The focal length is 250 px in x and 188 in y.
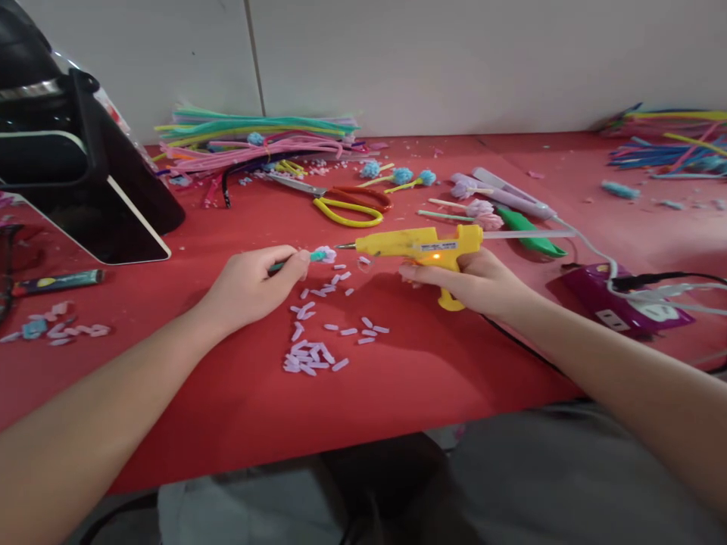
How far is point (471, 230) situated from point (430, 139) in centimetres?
46.3

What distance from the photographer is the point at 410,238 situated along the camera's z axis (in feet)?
0.74

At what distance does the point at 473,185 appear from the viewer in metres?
0.41

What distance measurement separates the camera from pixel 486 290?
21.3cm

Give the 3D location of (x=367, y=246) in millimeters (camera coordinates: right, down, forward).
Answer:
(2, -32, 235)

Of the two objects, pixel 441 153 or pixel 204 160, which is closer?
pixel 204 160

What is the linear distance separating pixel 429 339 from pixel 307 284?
145 millimetres

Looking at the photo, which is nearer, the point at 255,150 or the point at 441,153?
the point at 255,150

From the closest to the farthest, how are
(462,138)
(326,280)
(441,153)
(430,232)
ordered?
(430,232) < (326,280) < (441,153) < (462,138)

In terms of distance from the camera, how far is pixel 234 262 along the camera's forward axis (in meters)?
0.20

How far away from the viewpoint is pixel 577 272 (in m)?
0.35

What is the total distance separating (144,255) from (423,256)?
0.31 metres

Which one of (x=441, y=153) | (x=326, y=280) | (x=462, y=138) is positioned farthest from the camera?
(x=462, y=138)

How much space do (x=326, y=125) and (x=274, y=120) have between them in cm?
8.5

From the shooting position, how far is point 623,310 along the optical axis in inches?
11.75

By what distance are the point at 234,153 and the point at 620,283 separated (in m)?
0.52

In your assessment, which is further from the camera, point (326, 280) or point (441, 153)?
point (441, 153)

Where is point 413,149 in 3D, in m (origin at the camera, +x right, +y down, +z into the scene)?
(0.092, -0.317, 0.510)

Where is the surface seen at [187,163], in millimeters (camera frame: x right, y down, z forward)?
(-249, -206, 314)

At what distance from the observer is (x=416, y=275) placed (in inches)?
9.07

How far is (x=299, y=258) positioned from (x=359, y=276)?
0.09 metres

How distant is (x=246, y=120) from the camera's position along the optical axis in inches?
14.54

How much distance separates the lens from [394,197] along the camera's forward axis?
40.3 cm
